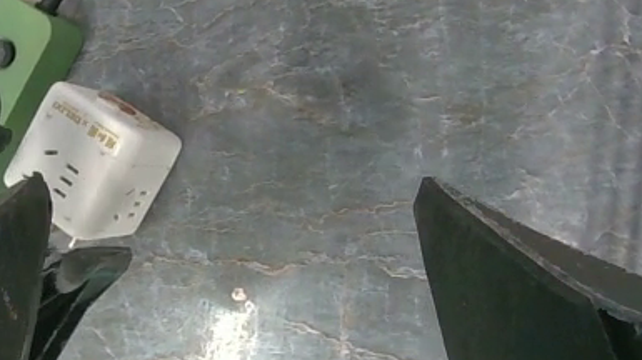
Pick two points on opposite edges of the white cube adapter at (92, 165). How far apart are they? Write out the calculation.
Actual span ~ 7.1 cm
Edges: (28, 130), (153, 199)
Span in the image = sqrt((153 - 28)**2 + (199 - 130)**2) = 143 px
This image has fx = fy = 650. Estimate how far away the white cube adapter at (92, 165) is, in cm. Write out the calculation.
Depth = focal length * actual span / span in the image = 650 * 7.1 / 143 = 32.3 cm
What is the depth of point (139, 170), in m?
0.308
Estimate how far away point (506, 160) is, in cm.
29.1
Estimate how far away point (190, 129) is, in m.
0.345
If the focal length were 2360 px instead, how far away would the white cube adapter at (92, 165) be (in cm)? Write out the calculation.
Depth = focal length * actual span / span in the image = 2360 * 7.1 / 143 = 117.2 cm
